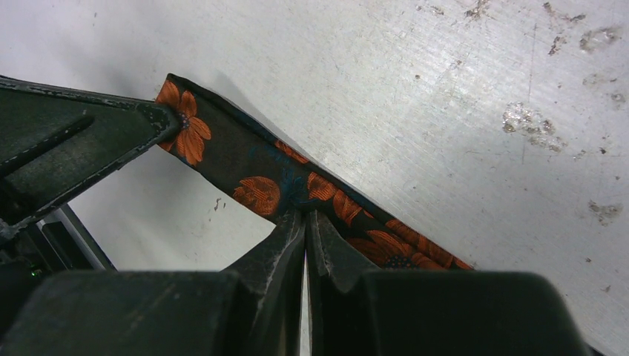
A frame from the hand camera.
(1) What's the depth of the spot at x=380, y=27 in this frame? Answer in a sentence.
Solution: The spot at x=380, y=27 sits about 13.4cm away.
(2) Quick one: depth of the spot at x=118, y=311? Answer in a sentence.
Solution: It's 3.0cm away.
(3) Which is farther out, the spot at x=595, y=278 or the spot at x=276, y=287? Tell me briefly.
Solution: Farther: the spot at x=595, y=278
